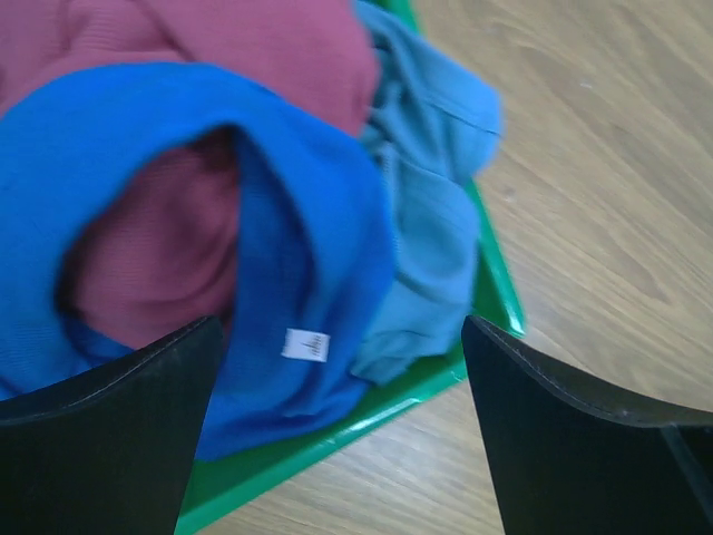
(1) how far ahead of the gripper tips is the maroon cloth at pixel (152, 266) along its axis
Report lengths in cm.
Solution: 1.3
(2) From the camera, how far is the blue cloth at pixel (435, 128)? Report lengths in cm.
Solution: 19.5
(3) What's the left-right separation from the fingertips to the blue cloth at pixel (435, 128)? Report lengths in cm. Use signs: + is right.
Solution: +4.0
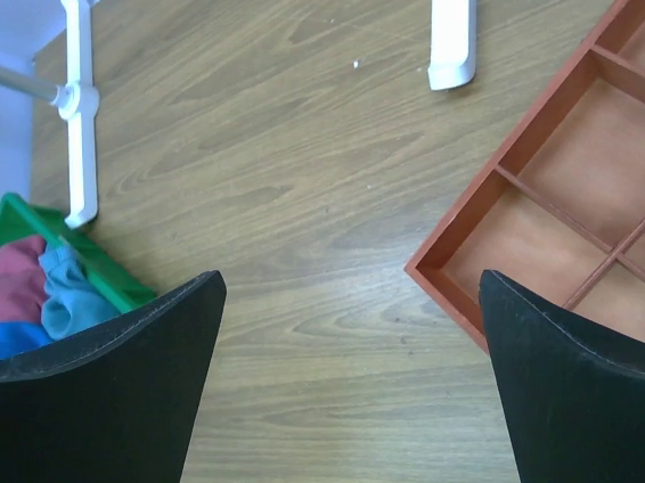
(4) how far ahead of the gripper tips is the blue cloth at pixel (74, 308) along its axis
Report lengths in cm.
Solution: 14.2
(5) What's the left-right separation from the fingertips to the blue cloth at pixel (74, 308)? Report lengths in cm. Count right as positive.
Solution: -28.6
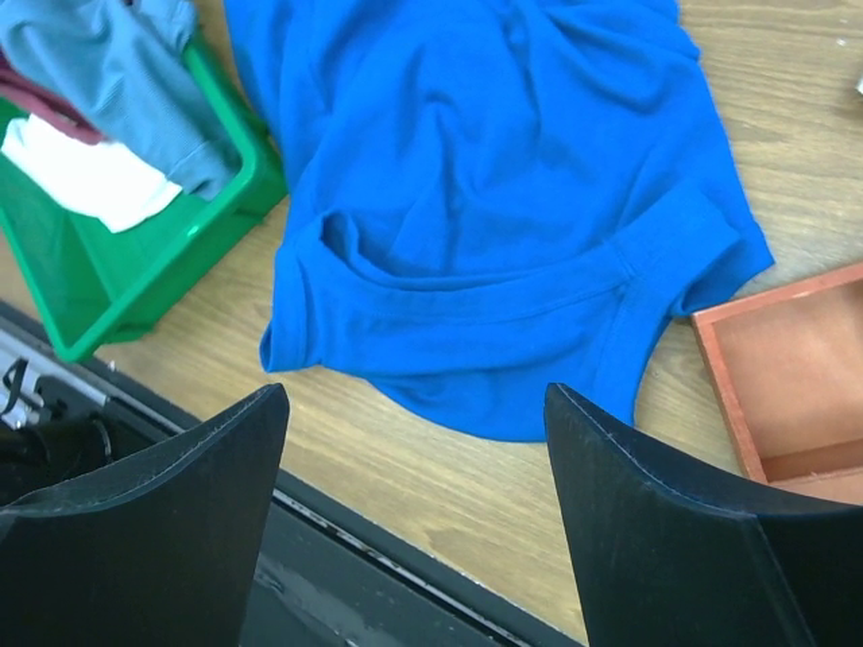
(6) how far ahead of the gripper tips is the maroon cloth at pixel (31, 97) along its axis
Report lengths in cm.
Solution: 31.9
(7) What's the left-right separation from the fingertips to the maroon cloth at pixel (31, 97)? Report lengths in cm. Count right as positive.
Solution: -30.5
